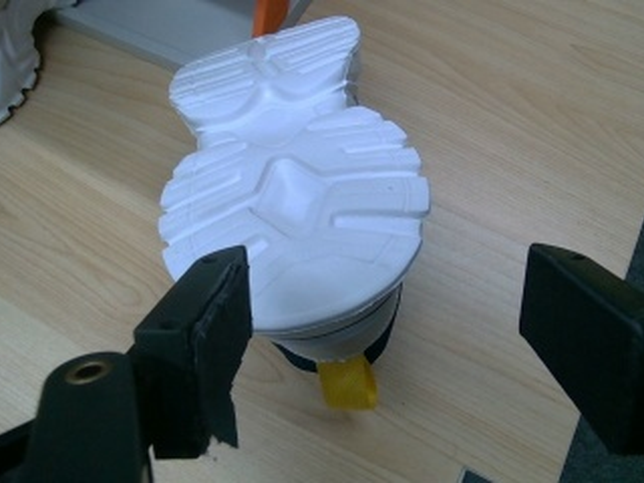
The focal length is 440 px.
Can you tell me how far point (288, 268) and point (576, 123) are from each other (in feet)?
0.80

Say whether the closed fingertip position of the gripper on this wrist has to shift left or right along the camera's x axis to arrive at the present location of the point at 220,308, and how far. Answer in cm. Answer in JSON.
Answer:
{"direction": "left", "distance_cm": 3.3}

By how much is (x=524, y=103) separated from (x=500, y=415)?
0.20 meters

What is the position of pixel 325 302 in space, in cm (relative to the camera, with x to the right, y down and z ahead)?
(0.1, 1.6, 11.7)

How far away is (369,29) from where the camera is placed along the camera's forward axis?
309 mm

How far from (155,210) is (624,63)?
0.33 metres

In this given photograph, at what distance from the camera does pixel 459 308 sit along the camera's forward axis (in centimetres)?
23.5

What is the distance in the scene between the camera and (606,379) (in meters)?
0.07

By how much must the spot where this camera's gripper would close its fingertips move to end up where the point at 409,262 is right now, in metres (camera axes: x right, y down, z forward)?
(0.008, -0.001, 0.008)

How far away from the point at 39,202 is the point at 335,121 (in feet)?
0.68

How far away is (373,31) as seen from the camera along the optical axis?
1.010ft

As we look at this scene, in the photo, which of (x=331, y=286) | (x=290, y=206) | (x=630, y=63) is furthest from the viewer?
(x=630, y=63)

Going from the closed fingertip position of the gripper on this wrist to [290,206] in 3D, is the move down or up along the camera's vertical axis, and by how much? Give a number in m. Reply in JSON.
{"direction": "up", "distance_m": 0.018}

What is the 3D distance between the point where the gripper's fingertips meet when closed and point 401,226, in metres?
0.02

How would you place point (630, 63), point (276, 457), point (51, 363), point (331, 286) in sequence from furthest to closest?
1. point (630, 63)
2. point (51, 363)
3. point (276, 457)
4. point (331, 286)

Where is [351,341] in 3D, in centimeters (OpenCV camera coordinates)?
(1.1, 3.6, 15.6)

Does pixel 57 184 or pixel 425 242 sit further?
pixel 57 184

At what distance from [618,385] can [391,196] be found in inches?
3.06

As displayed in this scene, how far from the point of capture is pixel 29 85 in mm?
302

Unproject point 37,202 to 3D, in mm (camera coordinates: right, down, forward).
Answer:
(-171, -24, 273)

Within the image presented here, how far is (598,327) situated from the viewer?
0.07 meters

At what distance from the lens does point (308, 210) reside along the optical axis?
0.457ft

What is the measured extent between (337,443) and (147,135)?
0.22 metres

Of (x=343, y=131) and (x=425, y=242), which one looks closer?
(x=343, y=131)

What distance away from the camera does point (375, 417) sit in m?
0.22

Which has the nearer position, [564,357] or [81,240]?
[564,357]

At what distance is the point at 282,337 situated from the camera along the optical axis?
12.5 cm
